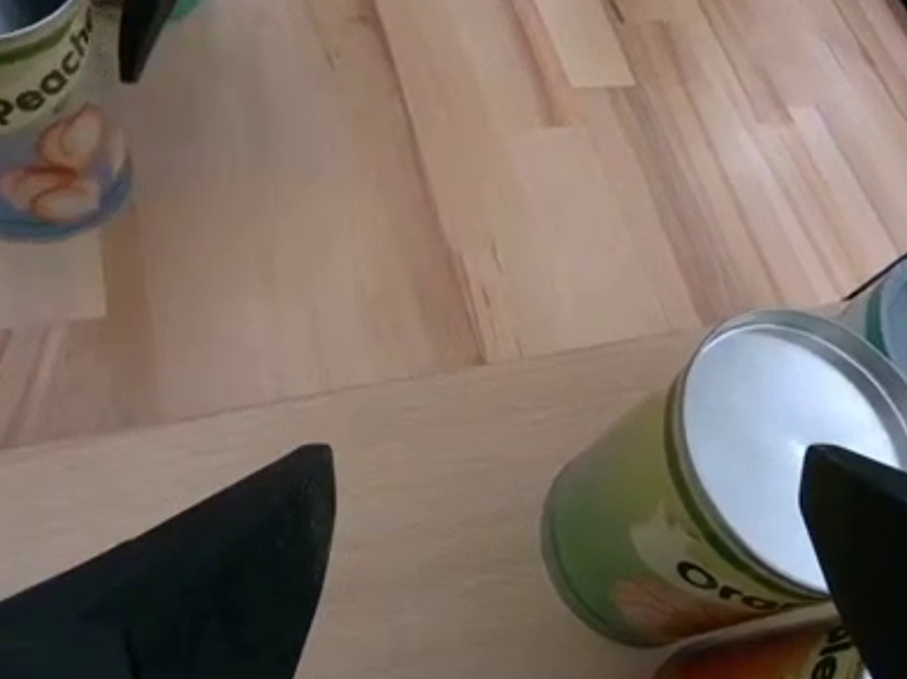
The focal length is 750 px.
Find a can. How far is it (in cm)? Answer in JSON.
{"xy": [678, 550], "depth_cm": 17.4}
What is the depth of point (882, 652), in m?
0.088
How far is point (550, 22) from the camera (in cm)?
42.3
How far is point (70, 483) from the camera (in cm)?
21.1
